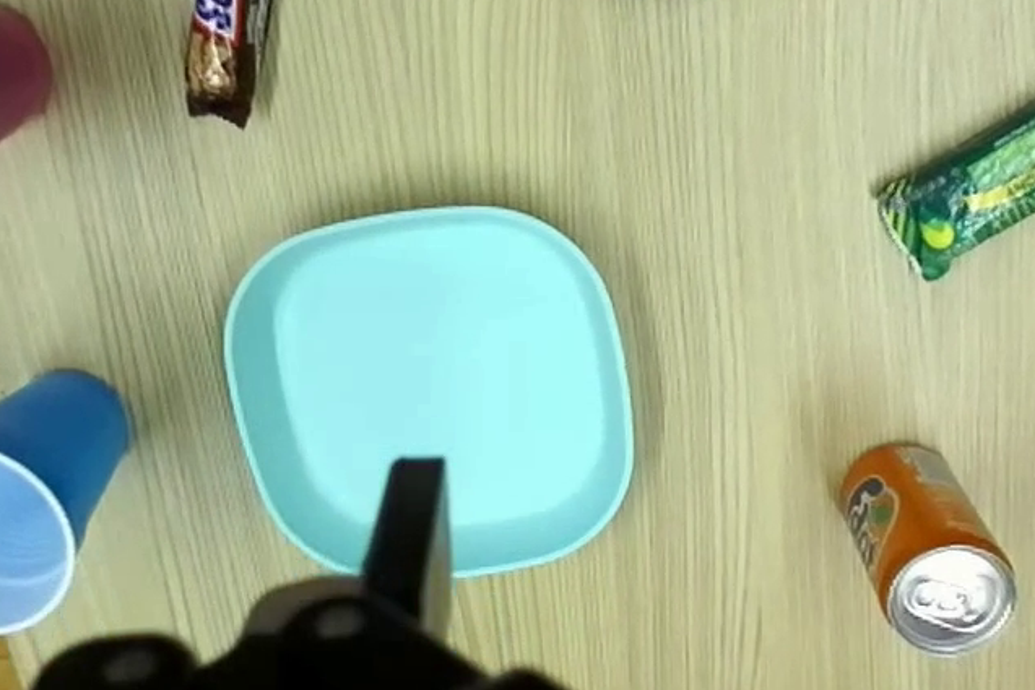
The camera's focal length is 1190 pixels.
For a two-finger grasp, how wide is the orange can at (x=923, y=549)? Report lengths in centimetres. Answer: Around 5.5 centimetres
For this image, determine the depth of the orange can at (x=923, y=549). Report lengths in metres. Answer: Around 0.492 metres
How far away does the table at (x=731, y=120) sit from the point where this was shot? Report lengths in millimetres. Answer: Around 536 millimetres
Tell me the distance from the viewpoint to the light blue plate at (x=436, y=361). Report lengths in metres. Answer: Around 0.581 metres
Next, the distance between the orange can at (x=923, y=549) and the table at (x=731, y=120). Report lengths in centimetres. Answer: Around 20.5 centimetres
